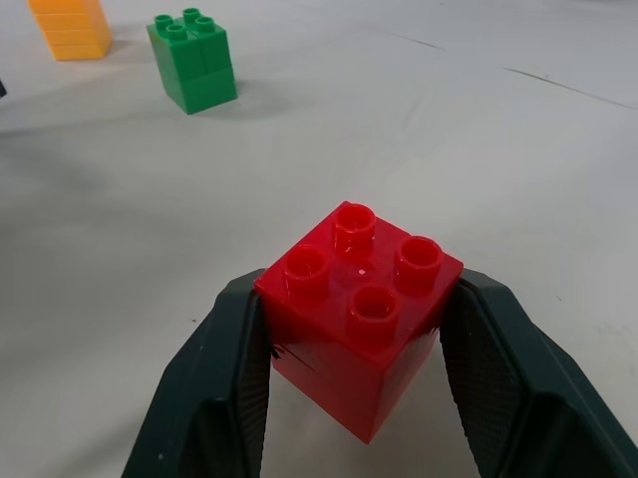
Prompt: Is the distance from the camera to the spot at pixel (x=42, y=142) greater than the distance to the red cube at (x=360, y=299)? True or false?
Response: True

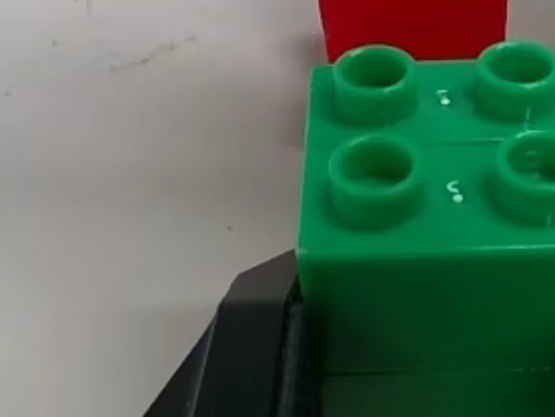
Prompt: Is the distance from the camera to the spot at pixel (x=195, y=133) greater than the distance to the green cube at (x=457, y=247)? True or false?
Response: True

